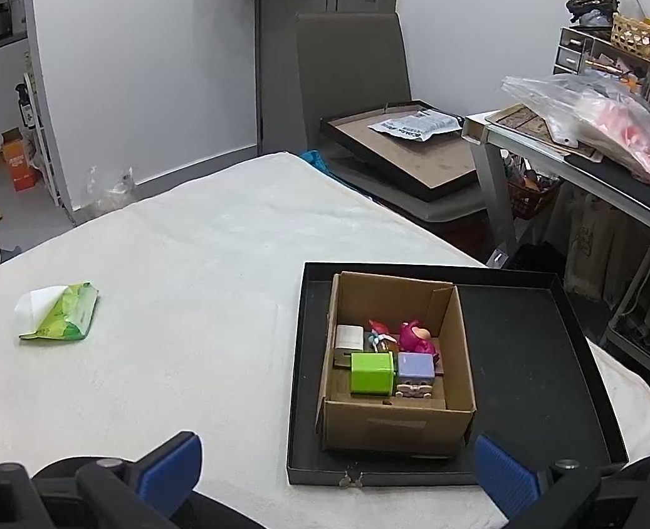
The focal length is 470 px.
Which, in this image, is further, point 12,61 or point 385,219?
point 12,61

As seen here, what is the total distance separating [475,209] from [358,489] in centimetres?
70.2

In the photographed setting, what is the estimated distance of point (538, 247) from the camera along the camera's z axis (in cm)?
110.2

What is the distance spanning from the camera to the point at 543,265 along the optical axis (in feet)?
3.473

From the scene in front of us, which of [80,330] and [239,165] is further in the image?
[239,165]

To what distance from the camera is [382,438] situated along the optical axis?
1.434 feet

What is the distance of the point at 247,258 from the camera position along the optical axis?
2.457ft

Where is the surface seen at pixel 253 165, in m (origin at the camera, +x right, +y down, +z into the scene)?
(-0.159, -0.222, 1.020)

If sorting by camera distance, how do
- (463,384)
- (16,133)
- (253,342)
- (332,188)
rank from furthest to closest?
(16,133) > (332,188) > (253,342) > (463,384)

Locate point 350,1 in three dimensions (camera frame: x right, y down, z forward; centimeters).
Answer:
(7.6, -86.5, 135.1)

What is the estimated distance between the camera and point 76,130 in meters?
1.498

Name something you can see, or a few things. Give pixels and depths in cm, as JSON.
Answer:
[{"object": "white-covered bed", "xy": [157, 297], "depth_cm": 66.8}, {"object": "bright green cube", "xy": [372, 373], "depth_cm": 49.9}, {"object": "pale lilac cube", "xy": [415, 366], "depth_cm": 51.0}, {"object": "black tray", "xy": [533, 360], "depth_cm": 57.7}, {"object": "cardboard box", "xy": [397, 430], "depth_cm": 42.8}, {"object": "white block", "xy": [348, 339], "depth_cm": 56.4}]

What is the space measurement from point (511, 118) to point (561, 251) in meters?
0.539

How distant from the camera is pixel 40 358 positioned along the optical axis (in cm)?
56.4

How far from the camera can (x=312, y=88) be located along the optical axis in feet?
3.614

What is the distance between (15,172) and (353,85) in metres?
1.724

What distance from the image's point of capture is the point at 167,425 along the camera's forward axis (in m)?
0.489

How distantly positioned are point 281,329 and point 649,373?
0.925m
